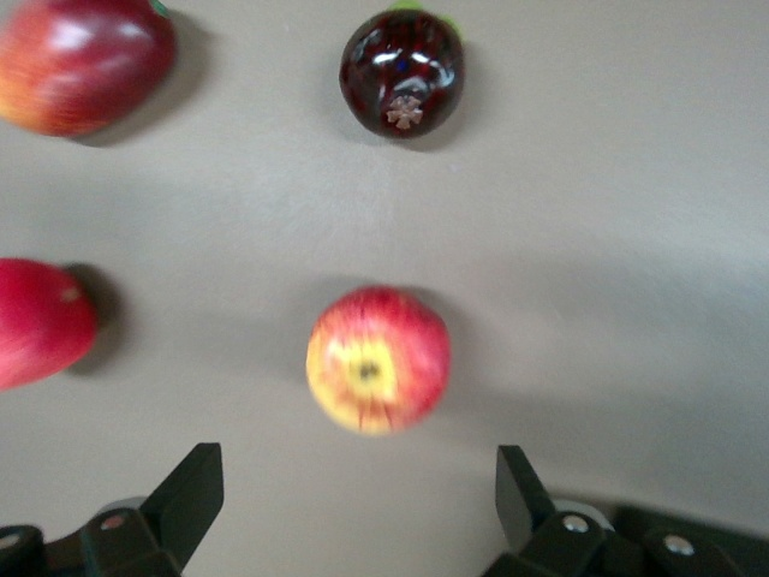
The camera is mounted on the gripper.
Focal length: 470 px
the apple @ 380,348 est. width:
6.9 centimetres
